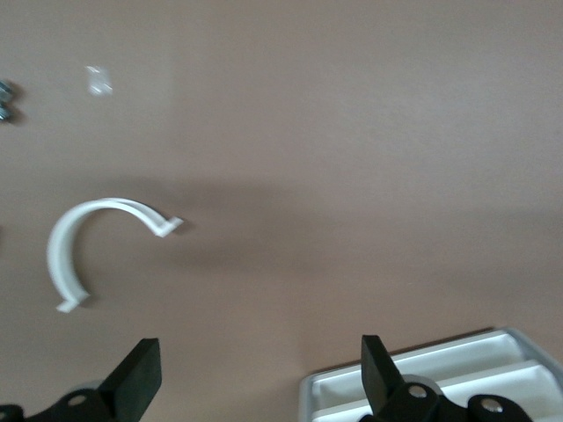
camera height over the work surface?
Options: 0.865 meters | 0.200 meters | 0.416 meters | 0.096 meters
0.416 meters
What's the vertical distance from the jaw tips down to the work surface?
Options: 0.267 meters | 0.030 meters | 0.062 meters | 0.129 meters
0.267 meters
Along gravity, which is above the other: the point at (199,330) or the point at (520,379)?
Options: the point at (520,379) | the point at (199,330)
the point at (520,379)
